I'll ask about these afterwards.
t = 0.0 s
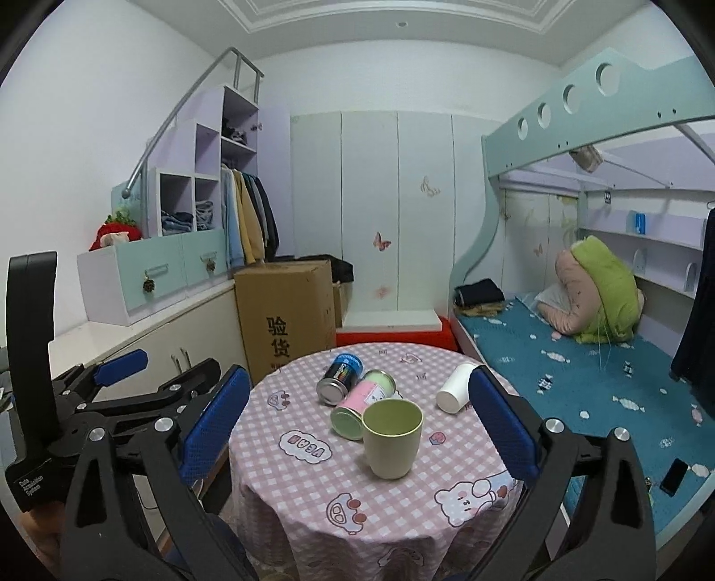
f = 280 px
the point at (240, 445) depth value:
15.1 inches
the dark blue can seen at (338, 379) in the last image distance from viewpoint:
19.6 inches
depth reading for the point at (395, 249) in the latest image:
75.4 inches
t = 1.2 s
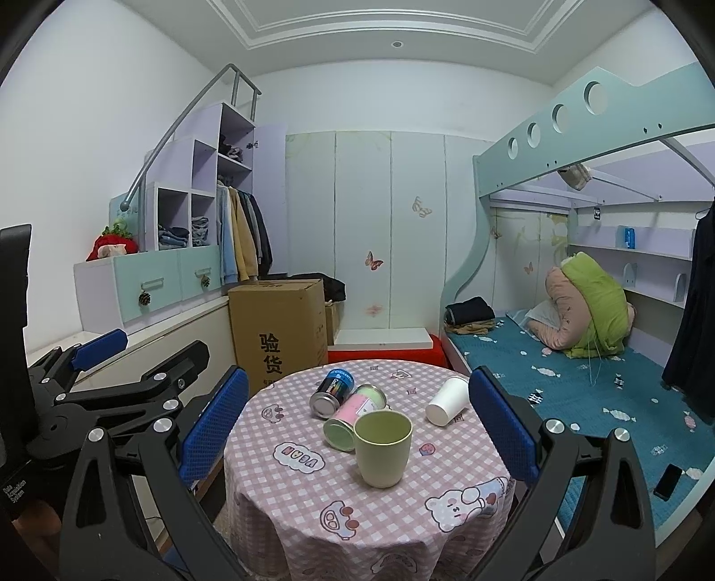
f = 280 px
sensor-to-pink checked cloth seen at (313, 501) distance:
11.9 inches
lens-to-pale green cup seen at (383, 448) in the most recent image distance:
11.8 inches
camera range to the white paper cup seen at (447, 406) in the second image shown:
18.0 inches
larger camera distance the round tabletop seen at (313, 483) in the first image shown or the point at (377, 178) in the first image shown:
The point at (377, 178) in the first image shown
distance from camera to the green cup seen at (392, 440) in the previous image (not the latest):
11.4 inches
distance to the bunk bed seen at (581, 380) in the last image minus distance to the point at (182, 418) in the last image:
33.9 inches
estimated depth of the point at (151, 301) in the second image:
34.7 inches
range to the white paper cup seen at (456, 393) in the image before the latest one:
17.4 inches
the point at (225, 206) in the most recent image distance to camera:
55.0 inches
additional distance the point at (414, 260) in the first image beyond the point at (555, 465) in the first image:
73.8 inches
